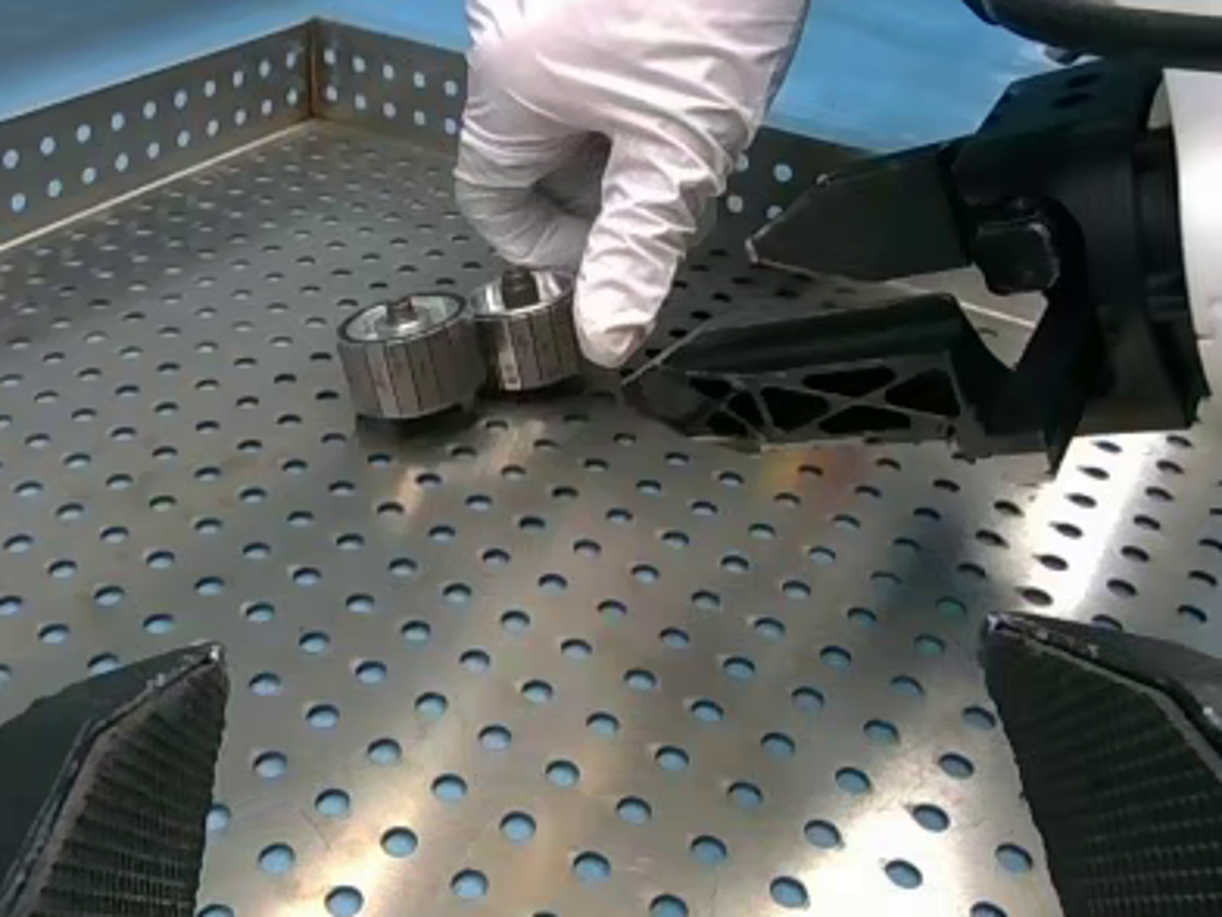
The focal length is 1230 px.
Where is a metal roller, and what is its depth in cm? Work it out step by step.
Position in the image: (406, 354)
Opposite edges: (346, 374), (476, 339)
Apparent size = sqrt((476 - 346)**2 + (374 - 339)**2) = 135 px
Physical size ~ 3.4 cm
Distance = focal length * physical size / apparent size = 1230 * 3.4 / 135 = 31.0 cm
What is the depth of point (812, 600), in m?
0.260
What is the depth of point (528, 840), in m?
0.209
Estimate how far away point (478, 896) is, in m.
0.201
